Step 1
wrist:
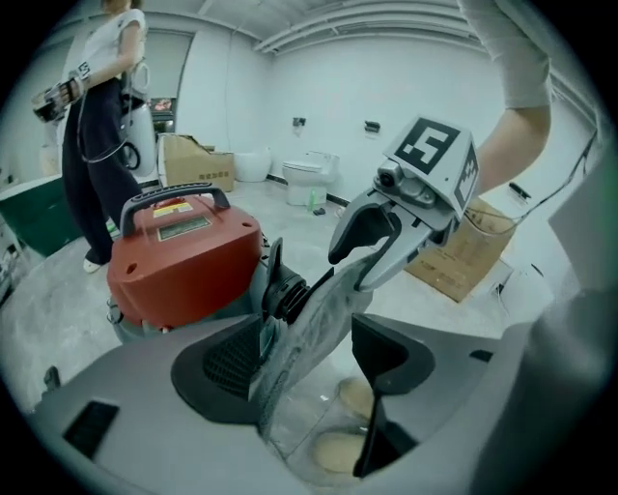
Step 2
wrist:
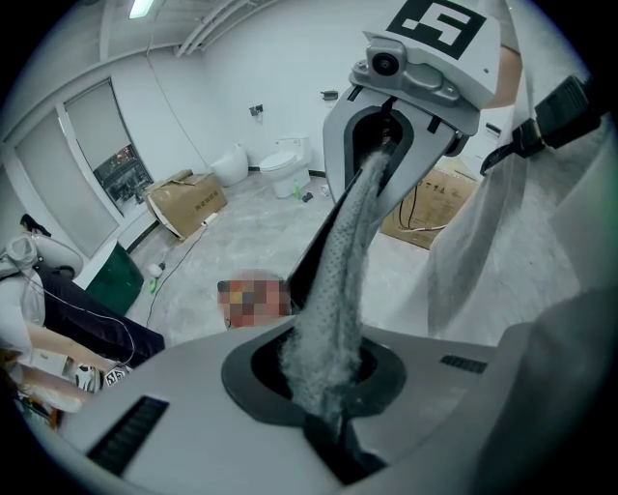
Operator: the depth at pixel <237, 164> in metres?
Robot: Around 2.2 metres
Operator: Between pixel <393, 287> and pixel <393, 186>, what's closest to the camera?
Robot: Pixel <393, 186>
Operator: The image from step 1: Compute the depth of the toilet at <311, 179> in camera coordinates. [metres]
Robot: Around 1.5 metres
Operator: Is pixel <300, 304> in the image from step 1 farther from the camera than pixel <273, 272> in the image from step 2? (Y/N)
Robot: N
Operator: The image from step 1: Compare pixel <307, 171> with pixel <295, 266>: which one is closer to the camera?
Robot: Pixel <295, 266>
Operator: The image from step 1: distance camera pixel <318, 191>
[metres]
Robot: Around 1.8 metres
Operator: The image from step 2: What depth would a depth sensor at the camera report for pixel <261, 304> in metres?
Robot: Around 0.5 metres
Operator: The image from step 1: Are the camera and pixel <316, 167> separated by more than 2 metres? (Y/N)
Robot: N
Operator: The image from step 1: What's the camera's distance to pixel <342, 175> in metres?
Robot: Around 1.9 metres
